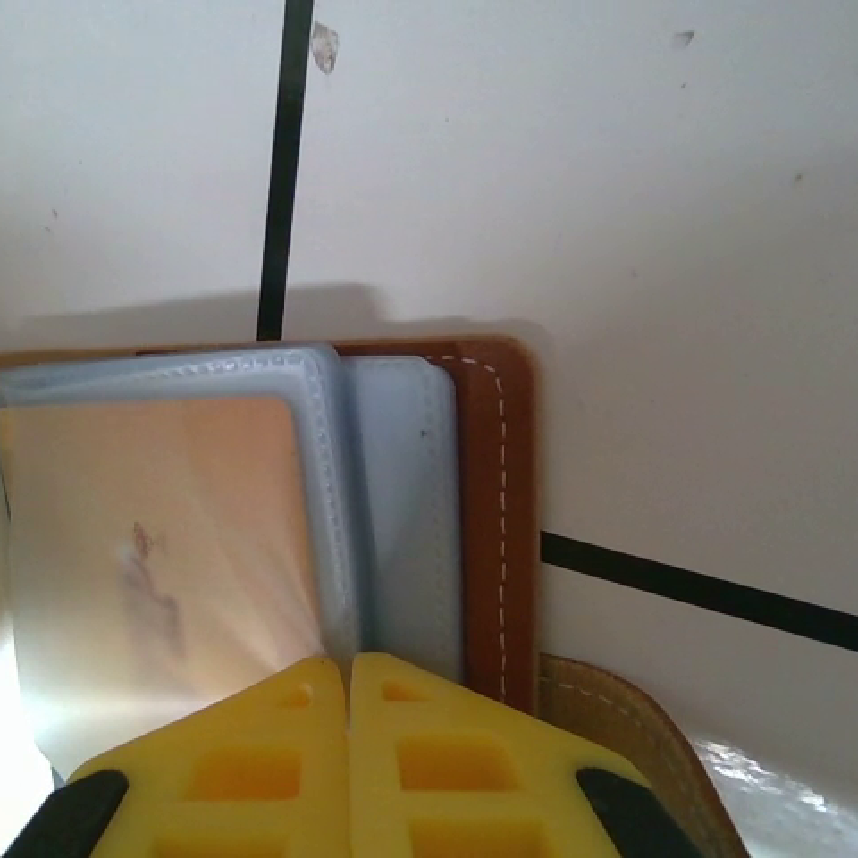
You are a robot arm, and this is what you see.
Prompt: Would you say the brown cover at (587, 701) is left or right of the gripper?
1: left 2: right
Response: 2

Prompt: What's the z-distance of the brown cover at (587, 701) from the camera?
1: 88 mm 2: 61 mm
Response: 1

